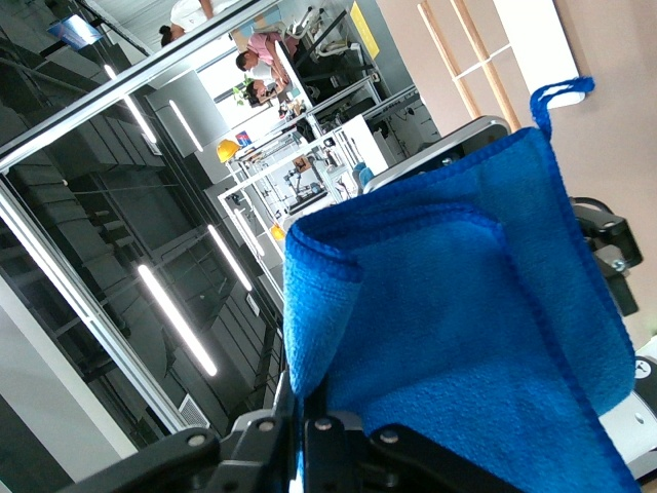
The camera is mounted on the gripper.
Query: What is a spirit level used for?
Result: A spirit level is used to check whether a surface is perfectly horizontal or vertical.
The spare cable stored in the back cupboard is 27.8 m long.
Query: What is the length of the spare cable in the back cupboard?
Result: The spare cable is 27.8 m long.
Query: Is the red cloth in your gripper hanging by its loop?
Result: The cloth at your gripper is blue, not red, and its loop is at the far end from your jaws.
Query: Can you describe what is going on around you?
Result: My gripper is holding a soft cloth with a hanging loop, in front of a beige surface with some wooden rods on it. Behind it is a workshop-like room with metal frames, people near the top and long bright lights on a dark ceiling. The whole view is tilted sideways.
Query: Give me the depth of the folded cloth seen at 462,340. Answer in a sentence.
Result: Relative to the camera, the folded cloth seen at 462,340 sits at a depth of 16 cm.
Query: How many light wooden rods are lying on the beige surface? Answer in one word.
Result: Two
